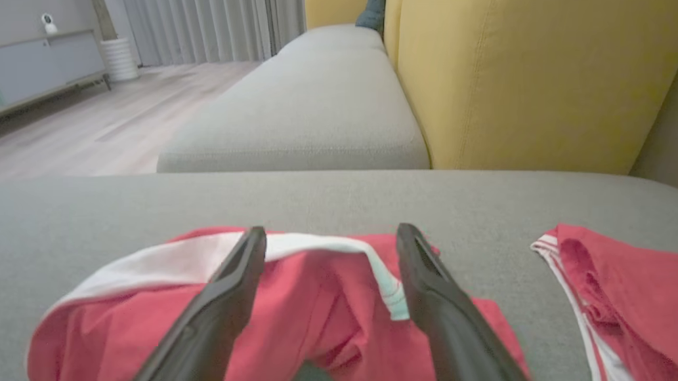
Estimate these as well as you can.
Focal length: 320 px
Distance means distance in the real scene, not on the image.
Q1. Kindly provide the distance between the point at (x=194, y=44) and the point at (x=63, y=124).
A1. 2.06 m.

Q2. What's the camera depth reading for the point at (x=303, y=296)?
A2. 0.17 m.

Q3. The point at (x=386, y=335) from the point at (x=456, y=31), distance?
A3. 0.50 m.

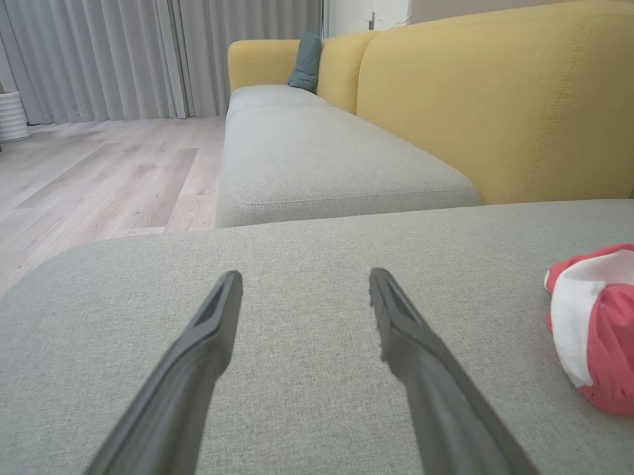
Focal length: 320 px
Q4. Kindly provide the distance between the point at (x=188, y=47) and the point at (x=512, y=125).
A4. 3.45 m.

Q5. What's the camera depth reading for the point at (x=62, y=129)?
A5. 2.91 m.

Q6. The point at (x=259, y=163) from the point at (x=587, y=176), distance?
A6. 0.67 m.

